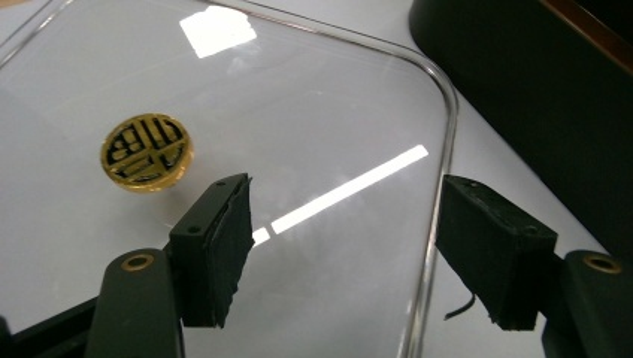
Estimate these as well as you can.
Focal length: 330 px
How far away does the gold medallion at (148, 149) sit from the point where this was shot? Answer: I'd estimate 12.4 cm.
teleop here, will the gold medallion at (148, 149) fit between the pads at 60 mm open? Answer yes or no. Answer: Yes.
